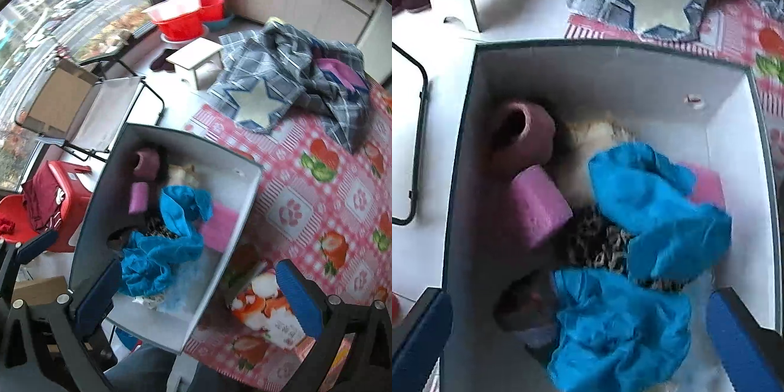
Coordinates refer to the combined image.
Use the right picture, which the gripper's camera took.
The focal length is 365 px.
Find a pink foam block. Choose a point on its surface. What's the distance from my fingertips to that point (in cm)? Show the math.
Where the fingertips would meet: at (577, 290), depth ~ 13.1 cm
Pink foam block: at (537, 215), depth ~ 24.2 cm
Ahead = object depth - fingertip depth = 24.2 - 13.1 = 11.1 cm
Right of the fingertips ~ -2.7 cm
Down from the fingertips ~ -2.1 cm
Distance = sqrt(ahead**2 + right**2 + down**2) = sqrt(11.1**2 + (-2.7)**2 + (-2.1)**2) = 11.6 cm
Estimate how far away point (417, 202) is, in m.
0.844
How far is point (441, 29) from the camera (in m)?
0.981
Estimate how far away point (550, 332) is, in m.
0.216
